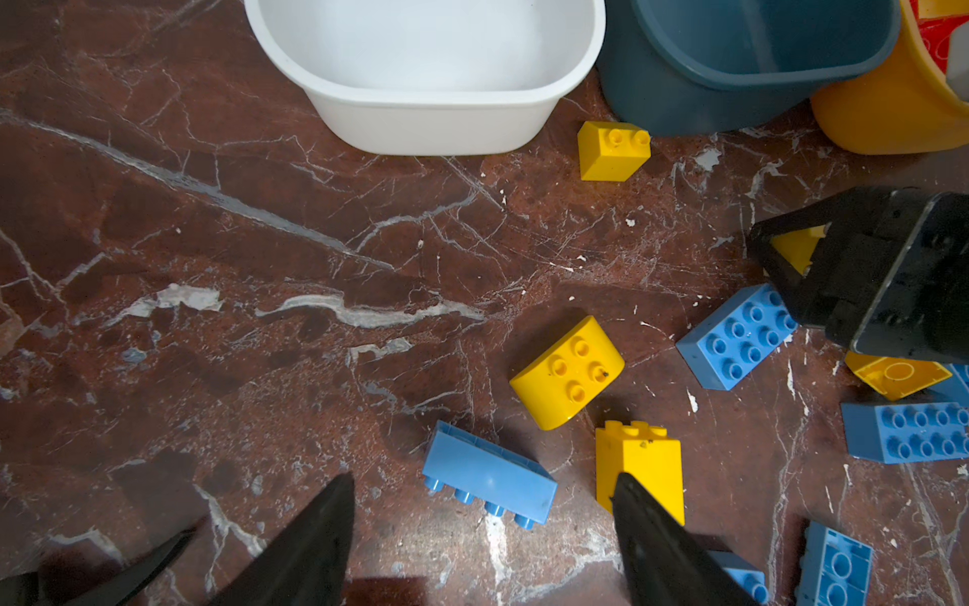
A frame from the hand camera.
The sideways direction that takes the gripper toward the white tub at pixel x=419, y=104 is left.
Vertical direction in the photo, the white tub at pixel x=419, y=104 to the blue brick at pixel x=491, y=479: down.
